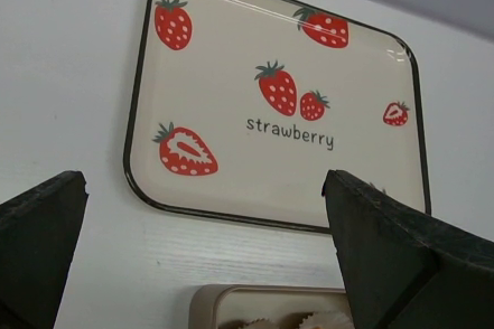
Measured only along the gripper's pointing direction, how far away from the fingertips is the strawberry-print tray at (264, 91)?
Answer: 250 mm
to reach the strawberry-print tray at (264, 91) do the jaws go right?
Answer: yes
